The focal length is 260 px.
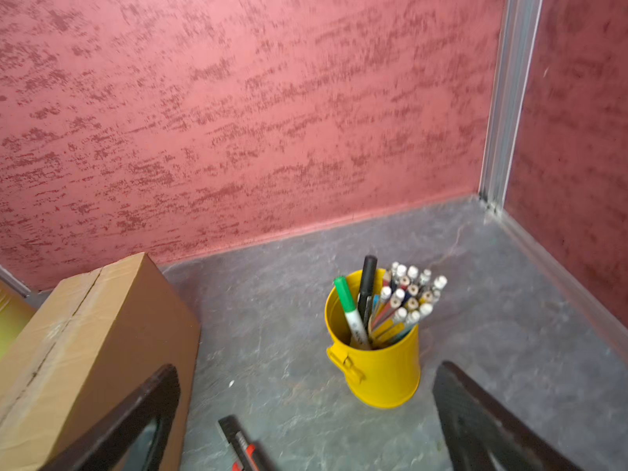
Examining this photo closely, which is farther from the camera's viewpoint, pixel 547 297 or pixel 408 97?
pixel 408 97

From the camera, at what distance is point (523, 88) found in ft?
1.394

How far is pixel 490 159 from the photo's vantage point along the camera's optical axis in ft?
1.662

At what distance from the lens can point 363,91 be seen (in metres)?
0.442

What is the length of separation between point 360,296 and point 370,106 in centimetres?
31.8

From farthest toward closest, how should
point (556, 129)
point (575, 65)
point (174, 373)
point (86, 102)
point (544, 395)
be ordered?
1. point (86, 102)
2. point (556, 129)
3. point (575, 65)
4. point (544, 395)
5. point (174, 373)

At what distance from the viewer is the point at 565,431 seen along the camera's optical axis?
0.260 metres

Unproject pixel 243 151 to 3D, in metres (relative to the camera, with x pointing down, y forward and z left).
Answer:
(-0.148, 0.490, 0.133)

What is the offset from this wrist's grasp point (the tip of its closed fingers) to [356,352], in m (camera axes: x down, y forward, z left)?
(0.049, 0.146, -0.042)

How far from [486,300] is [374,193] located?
0.892 feet

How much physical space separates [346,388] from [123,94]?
54.1 cm

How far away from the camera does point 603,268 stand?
0.363m

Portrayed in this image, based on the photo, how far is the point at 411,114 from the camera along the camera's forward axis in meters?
0.469

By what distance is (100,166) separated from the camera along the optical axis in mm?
498

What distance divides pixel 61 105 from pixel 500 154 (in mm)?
774

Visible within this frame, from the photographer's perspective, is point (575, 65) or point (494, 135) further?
point (494, 135)

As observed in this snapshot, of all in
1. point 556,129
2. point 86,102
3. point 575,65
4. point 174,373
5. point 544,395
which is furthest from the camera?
point 86,102

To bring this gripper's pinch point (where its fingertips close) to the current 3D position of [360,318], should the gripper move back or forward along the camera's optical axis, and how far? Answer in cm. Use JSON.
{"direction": "forward", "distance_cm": 19.7}

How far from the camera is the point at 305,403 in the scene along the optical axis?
0.329 m

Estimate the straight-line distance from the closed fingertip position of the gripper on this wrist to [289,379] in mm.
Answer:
291

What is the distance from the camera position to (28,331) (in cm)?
29.4

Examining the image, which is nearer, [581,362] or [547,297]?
[581,362]

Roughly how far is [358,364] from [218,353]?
253mm

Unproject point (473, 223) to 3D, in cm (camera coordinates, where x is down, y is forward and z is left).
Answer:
(-2.0, 47.6, -27.8)

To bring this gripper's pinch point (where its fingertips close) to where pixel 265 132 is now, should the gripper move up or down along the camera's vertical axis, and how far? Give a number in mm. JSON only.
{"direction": "up", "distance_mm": 223}

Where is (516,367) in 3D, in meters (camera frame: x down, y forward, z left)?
(0.136, 0.305, -0.222)

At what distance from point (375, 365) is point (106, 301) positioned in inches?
11.97
